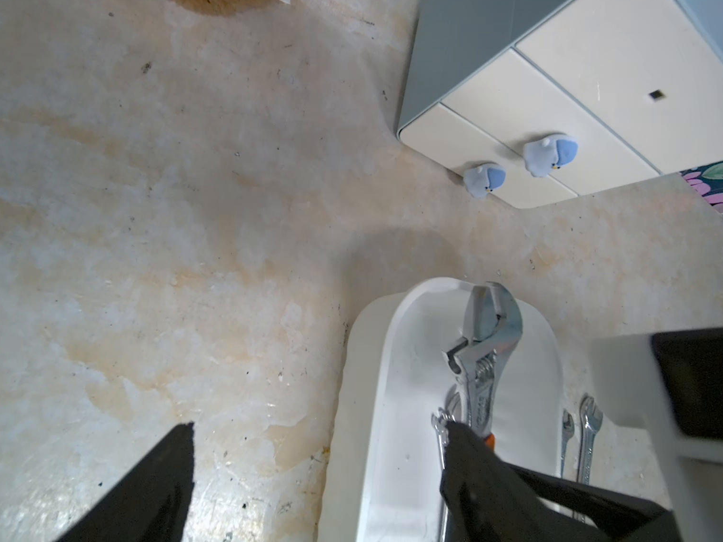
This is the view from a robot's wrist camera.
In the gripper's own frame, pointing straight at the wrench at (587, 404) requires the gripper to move down.
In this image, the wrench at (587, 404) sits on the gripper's right.
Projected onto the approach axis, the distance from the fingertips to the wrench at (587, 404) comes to 7.3 in.
